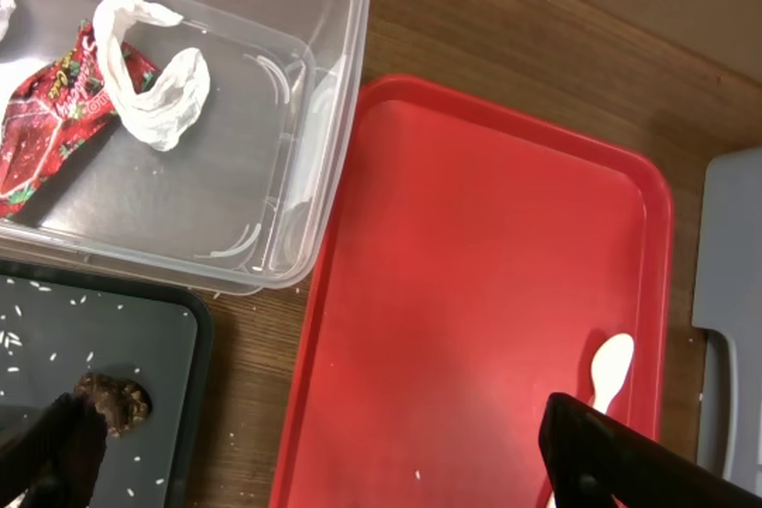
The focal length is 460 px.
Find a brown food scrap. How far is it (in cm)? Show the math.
Pixel: (119, 397)
Edge pixels: (93, 373), (138, 423)
Span in pixels = √((138 - 93)² + (423 - 373)²) = 67 px
True span ≈ 4.1 cm
Depth = focal length · true span / span in pixels = 460 · 4.1 / 67 = 28.1 cm
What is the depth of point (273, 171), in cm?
31.7
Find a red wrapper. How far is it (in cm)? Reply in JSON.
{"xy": [59, 110], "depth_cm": 27.2}
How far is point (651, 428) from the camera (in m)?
0.362
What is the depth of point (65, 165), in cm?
28.4
